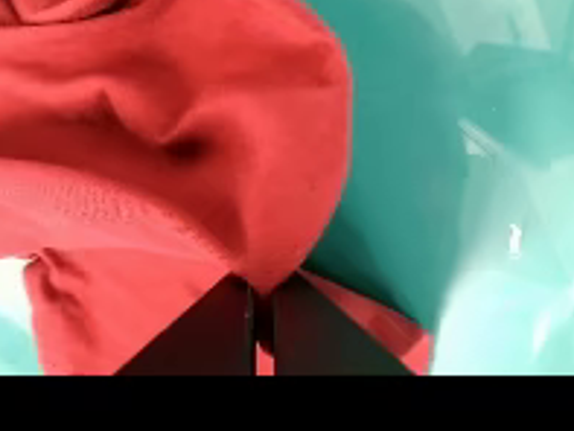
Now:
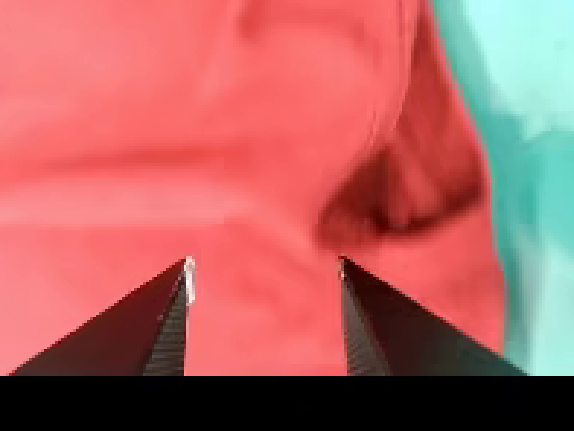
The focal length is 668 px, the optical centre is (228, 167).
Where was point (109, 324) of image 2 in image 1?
on the gripper
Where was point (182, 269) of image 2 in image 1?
on the gripper
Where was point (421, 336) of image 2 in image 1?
on the gripper
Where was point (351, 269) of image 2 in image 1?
on the gripper
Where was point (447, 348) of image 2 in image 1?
on the gripper
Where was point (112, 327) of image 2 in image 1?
on the gripper
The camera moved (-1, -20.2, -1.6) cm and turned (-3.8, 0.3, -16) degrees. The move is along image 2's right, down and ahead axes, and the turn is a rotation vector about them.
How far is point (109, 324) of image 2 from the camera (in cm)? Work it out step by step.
Same point in image 1: it moves with the camera, so can't triangulate
Depth ≈ 14.8 cm
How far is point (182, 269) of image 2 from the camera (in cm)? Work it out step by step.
Same point in image 1: it moves with the camera, so can't triangulate
Depth ≈ 18.6 cm
